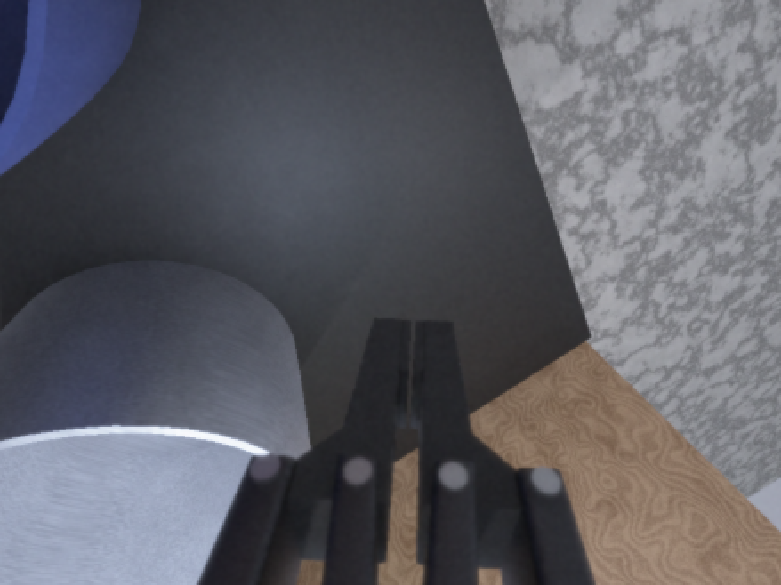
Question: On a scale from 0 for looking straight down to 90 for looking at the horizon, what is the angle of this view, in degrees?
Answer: 37

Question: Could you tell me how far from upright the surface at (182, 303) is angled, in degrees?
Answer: 2

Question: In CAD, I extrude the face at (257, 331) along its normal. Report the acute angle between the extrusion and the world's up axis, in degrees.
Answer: 88

